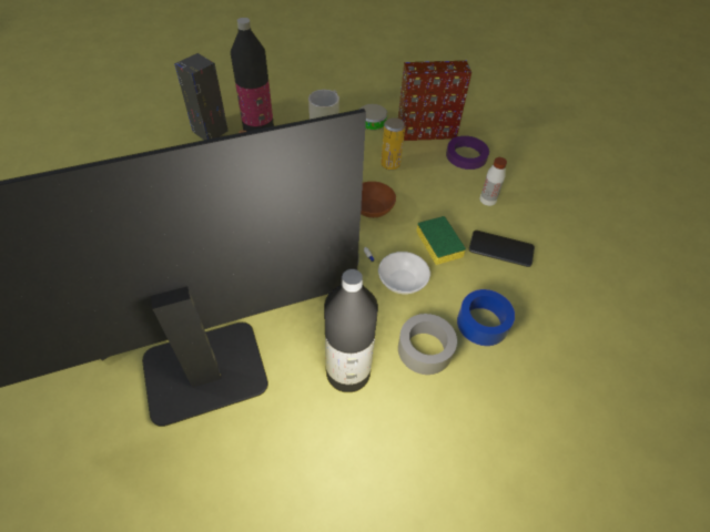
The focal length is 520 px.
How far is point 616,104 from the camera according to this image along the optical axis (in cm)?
159.9

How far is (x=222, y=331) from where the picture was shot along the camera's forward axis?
1048mm

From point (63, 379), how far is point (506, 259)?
958 millimetres

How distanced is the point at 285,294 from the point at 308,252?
0.352ft

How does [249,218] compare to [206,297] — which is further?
[206,297]

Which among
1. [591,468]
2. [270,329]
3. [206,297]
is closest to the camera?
[206,297]

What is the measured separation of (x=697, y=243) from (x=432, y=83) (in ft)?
2.49

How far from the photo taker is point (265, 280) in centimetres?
84.7

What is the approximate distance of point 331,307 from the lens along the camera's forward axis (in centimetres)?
80.6

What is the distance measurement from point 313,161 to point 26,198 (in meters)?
0.34

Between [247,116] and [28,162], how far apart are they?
0.59 metres

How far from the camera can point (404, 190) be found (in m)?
1.33

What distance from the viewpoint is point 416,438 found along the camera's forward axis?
0.94 metres

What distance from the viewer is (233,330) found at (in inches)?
41.34

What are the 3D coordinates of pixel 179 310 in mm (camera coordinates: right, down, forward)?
(-267, 68, 784)

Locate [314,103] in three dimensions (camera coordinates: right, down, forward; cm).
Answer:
(-11.6, -46.5, 147.4)

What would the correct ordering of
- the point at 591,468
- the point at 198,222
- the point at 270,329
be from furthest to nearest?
the point at 270,329 → the point at 591,468 → the point at 198,222

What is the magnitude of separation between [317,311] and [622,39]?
157.6 centimetres

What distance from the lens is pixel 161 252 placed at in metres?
0.71

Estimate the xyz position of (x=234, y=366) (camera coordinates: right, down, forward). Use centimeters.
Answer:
(-23.4, 19.5, 100.1)

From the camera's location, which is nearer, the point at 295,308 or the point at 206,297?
the point at 206,297

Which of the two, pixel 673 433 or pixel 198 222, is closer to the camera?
pixel 198 222

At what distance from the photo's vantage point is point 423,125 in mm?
1422
